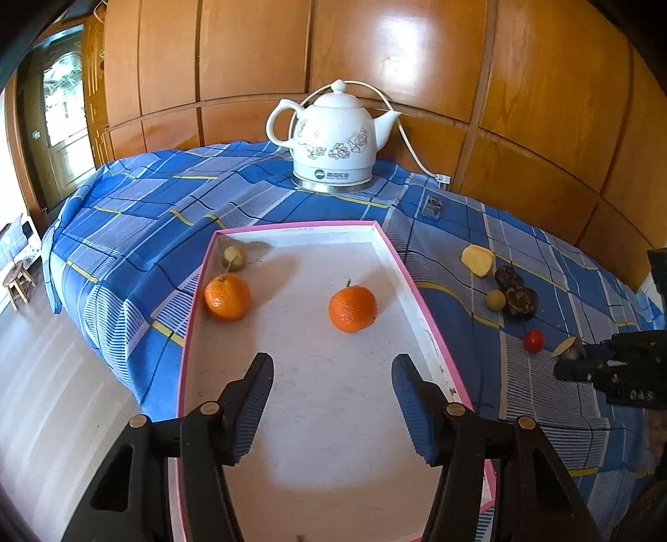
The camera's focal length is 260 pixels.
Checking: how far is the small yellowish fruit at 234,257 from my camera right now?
It's about 243mm away.
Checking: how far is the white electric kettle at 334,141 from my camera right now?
It's about 352mm away.
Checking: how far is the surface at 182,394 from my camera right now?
It's about 136mm away.
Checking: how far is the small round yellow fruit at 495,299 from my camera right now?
It's about 242mm away.
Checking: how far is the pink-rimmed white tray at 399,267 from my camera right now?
It's about 237mm away.
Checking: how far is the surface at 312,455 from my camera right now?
It's about 142mm away.
